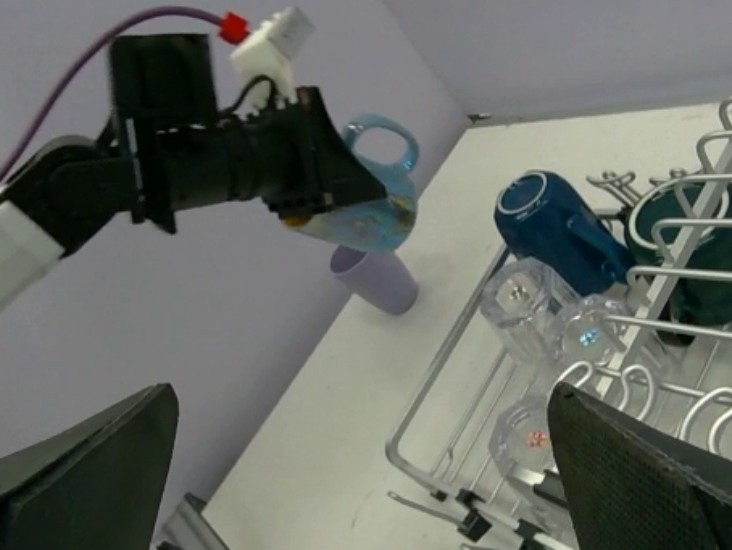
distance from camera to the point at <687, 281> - 45 centimetres
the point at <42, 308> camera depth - 75 centimetres
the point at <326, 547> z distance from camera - 66 centimetres
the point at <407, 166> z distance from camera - 62 centimetres
